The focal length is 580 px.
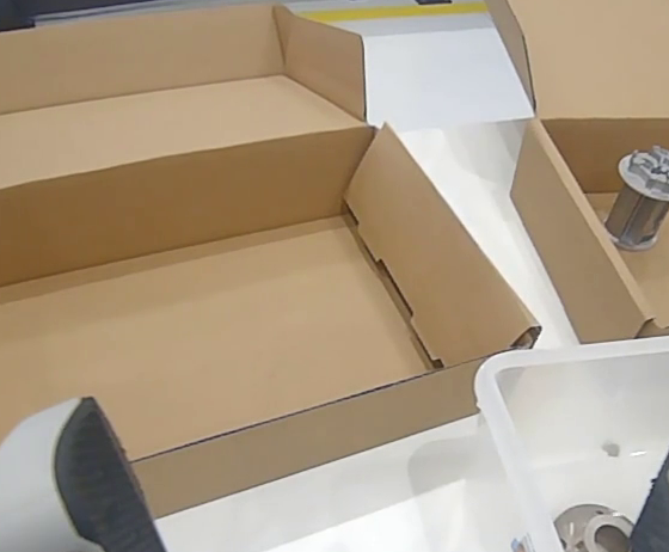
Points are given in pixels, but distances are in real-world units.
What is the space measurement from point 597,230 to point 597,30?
25.3cm

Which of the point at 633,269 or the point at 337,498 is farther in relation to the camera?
the point at 633,269

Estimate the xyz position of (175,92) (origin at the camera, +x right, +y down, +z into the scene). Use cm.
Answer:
(-14.1, -15.9, 56.1)

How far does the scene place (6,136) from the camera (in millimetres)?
485

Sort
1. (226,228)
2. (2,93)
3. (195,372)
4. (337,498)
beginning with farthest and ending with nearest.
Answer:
(2,93) → (226,228) → (195,372) → (337,498)

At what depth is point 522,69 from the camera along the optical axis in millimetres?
491

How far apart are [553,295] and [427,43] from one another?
1.673 m

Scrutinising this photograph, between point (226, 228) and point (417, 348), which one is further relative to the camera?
point (226, 228)

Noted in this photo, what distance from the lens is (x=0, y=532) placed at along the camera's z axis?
3.09 inches

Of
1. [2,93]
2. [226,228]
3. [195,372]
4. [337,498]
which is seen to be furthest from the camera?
[2,93]

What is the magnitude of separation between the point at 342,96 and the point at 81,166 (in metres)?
0.205

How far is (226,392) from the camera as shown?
0.351 m

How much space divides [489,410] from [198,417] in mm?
180

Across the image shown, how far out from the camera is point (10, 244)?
39.5 cm

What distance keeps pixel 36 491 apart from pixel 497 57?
2.005 m

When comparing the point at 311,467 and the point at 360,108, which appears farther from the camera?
the point at 360,108

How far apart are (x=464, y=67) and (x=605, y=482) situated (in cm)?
168.8

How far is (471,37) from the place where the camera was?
1.972m

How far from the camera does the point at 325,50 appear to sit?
1.684 feet

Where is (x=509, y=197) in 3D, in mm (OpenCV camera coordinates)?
(147, -64, 503)

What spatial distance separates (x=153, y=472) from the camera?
0.847ft

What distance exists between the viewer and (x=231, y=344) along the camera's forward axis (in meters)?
0.380

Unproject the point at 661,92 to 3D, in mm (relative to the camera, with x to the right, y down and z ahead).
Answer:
(269, -150, 501)
